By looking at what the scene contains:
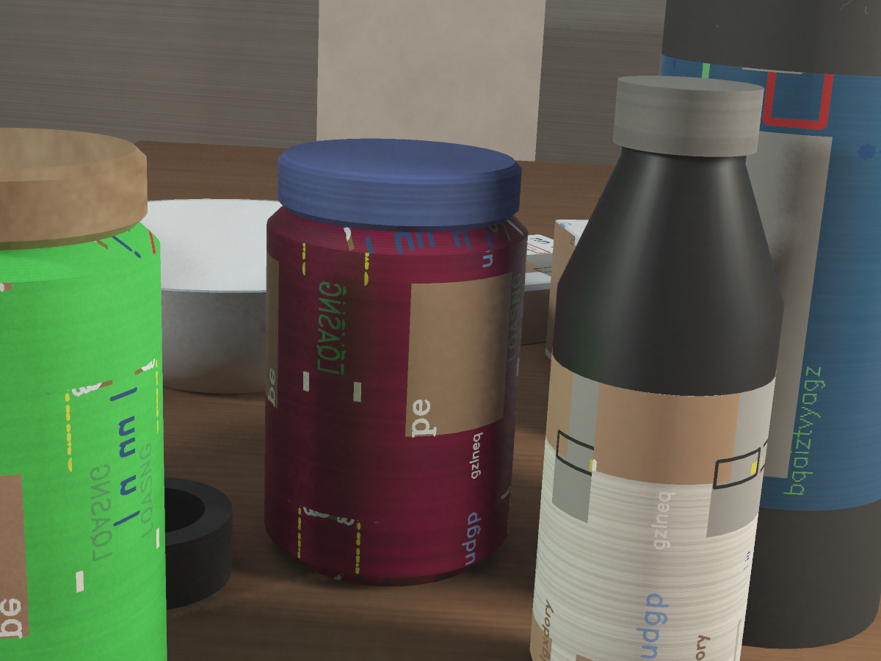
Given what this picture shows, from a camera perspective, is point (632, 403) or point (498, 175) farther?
point (498, 175)

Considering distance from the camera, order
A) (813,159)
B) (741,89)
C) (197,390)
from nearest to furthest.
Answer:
(741,89) → (813,159) → (197,390)

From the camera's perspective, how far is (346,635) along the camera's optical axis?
335 mm

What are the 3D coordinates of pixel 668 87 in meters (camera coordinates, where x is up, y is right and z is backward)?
(0.049, 0.046, -0.255)

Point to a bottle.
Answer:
[660,389]

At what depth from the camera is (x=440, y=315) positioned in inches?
13.21

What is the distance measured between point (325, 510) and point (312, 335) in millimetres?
50

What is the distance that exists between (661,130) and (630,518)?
0.265 ft

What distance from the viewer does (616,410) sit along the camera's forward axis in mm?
264

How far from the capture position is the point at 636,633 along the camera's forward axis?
275mm

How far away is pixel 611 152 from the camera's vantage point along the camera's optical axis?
272.6cm

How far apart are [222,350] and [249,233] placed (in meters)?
0.154

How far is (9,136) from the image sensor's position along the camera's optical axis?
0.874 ft

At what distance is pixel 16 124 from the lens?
301.5 centimetres

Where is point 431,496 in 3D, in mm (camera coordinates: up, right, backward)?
(-45, -3, -350)

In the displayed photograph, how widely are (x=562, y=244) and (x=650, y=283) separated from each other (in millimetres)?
295

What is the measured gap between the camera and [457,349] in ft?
1.117

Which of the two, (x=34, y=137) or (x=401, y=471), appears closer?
(x=34, y=137)
